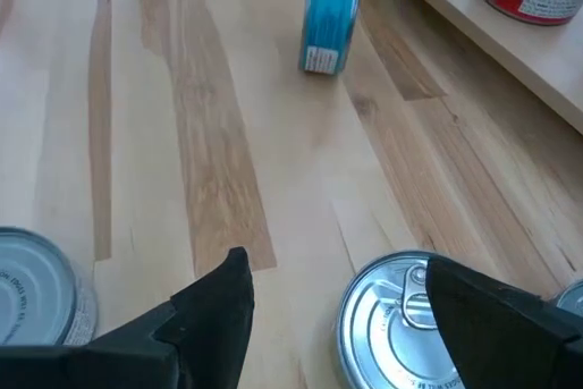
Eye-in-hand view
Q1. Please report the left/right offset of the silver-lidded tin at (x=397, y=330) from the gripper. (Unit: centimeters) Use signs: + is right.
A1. +2.9

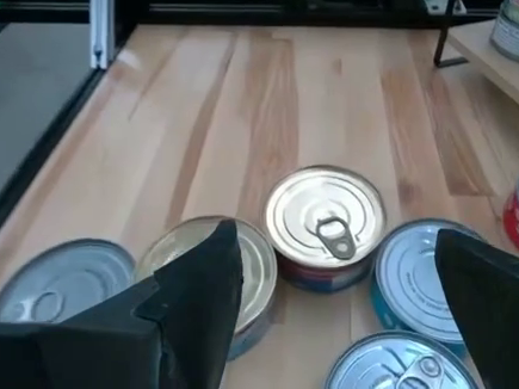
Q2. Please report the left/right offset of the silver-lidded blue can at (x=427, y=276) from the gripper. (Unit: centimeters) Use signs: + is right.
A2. +6.6

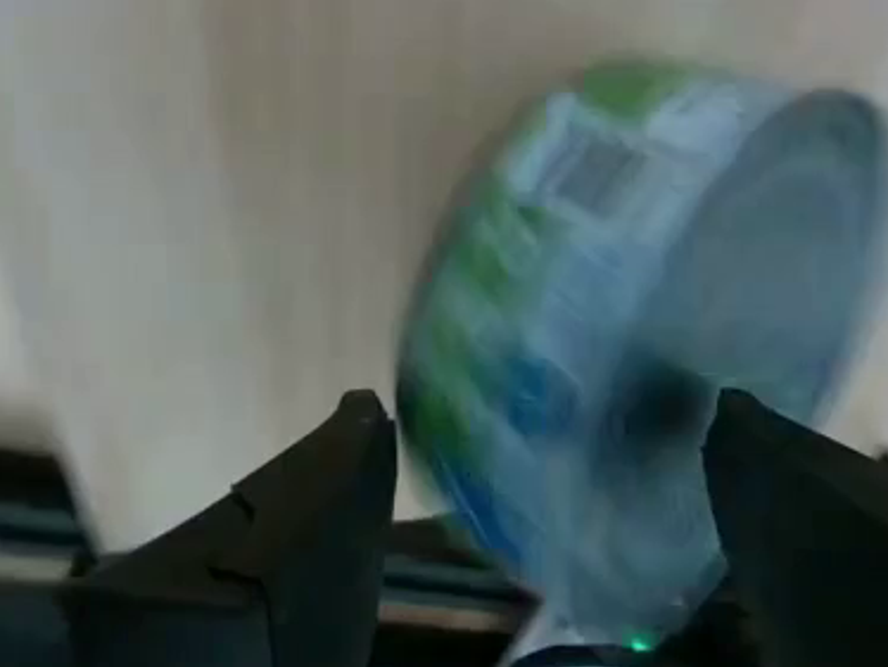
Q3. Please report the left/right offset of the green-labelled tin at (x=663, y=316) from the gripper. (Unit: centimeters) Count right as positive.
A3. +1.5

